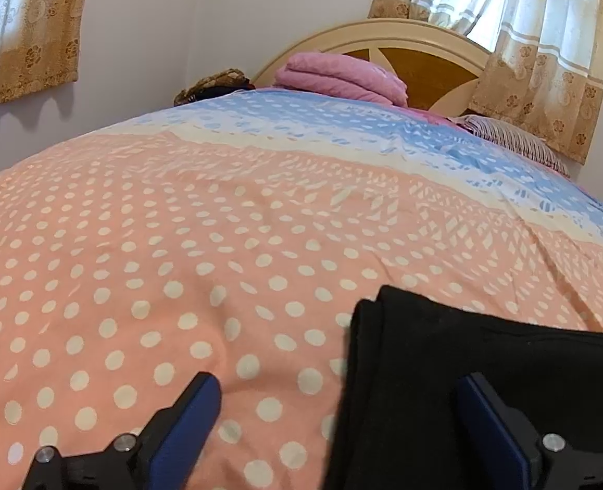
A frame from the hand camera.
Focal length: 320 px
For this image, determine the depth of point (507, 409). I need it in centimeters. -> 7.2 cm
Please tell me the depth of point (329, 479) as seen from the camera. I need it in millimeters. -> 84 mm
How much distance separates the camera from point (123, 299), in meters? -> 0.144 m
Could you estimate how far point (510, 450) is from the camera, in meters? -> 0.057 m
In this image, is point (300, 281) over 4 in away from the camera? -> yes
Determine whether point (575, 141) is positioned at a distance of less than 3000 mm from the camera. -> yes
